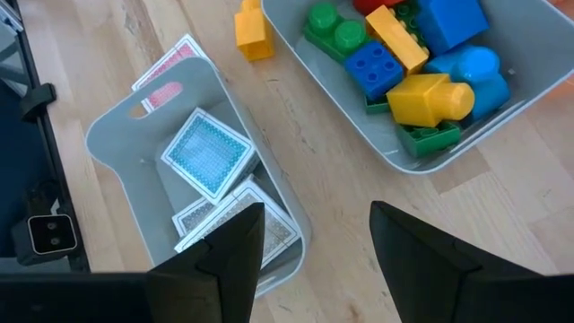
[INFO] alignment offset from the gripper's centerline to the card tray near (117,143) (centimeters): left: 17.5 / down: 2.3
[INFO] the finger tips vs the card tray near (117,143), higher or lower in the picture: lower
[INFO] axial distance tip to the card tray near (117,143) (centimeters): 17.0
